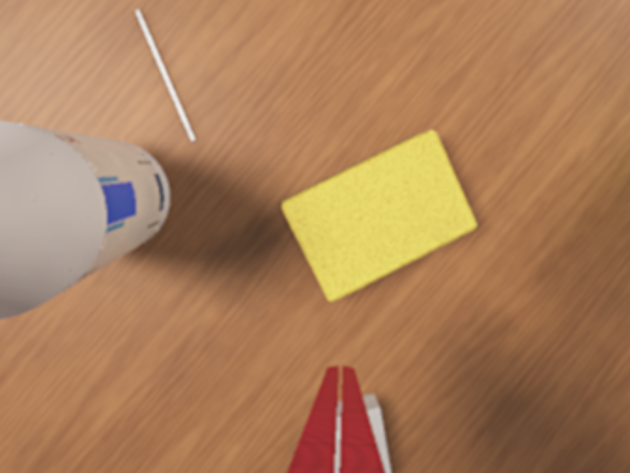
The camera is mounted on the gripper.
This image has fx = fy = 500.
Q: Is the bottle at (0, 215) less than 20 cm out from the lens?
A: yes
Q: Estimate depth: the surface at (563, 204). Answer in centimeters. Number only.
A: 31.1
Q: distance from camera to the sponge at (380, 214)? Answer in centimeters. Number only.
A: 27.4
